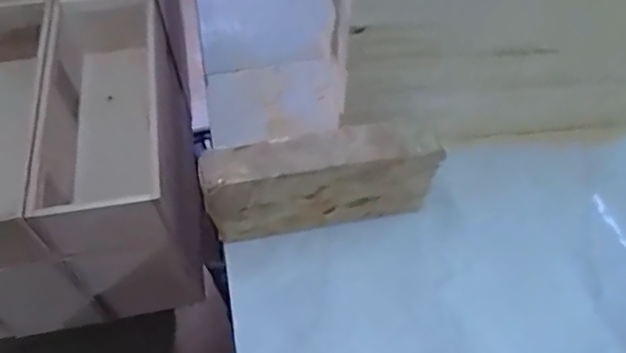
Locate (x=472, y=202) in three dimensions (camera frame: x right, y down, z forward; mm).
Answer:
(160, 26, 528)

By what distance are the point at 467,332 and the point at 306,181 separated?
0.194m

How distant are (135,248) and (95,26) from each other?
1.111 feet

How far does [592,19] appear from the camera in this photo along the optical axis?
18.99 inches

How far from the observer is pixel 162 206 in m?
0.536

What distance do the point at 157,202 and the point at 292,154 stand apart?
162mm

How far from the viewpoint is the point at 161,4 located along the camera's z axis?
74.6 centimetres

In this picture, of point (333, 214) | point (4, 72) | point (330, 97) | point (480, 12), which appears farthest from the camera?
point (4, 72)

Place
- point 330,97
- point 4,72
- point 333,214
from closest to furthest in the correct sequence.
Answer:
point 333,214, point 330,97, point 4,72

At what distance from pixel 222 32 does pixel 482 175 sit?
0.492 metres

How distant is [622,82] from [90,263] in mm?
595

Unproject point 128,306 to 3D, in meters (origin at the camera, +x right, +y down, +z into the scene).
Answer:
(-0.246, 0.173, 0.705)

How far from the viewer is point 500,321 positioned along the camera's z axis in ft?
1.533

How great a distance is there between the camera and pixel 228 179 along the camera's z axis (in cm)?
44.3

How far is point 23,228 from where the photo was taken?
522mm

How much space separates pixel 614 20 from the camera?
48.4 centimetres

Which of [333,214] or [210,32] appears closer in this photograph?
[333,214]

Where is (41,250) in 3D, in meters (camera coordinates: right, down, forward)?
(-0.285, 0.078, 0.558)

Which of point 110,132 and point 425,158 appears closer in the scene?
point 425,158

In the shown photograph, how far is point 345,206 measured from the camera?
0.503 meters

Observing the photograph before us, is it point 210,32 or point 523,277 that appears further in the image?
point 210,32

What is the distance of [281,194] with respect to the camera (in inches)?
18.39

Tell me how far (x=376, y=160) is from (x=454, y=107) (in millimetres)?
143
